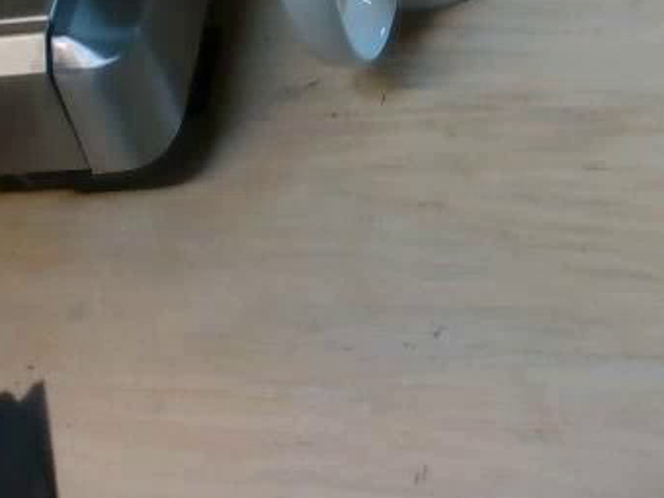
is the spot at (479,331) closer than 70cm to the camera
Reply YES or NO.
YES
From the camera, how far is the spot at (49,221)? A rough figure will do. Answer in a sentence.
I'd estimate 36cm.
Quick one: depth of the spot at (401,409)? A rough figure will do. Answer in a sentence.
I'd estimate 30cm.
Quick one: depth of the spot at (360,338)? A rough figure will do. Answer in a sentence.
The spot at (360,338) sits about 31cm away.
